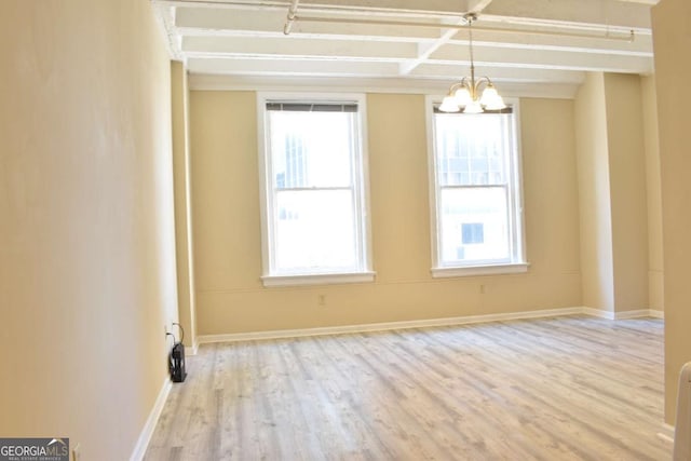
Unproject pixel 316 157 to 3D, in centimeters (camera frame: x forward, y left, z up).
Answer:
(576, 34, 87)

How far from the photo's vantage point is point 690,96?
7.83 ft

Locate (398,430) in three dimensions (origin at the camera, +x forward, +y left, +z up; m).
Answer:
(2.86, -0.31, -1.17)

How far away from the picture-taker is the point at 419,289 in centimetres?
596

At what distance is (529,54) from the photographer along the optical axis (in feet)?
17.6

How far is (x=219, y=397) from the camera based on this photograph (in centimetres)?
354

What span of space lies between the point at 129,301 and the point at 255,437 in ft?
3.48

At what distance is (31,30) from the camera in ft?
4.63

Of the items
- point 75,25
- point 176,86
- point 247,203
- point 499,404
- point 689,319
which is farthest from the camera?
point 247,203

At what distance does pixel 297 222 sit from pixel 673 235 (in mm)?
3899

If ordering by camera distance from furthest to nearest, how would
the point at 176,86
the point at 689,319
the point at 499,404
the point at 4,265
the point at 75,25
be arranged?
1. the point at 176,86
2. the point at 499,404
3. the point at 689,319
4. the point at 75,25
5. the point at 4,265

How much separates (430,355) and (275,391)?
5.21ft

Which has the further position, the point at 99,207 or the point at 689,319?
the point at 689,319

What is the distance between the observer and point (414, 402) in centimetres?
333

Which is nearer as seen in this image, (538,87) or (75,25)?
(75,25)

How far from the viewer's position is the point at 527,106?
6.28 meters

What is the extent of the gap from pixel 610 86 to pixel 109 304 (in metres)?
6.08

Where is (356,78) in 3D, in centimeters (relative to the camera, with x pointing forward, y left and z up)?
(575, -13, 179)

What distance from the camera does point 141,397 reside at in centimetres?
276

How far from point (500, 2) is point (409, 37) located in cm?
87

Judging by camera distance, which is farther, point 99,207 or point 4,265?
point 99,207

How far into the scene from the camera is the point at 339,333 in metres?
5.67

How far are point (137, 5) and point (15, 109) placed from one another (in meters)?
2.19
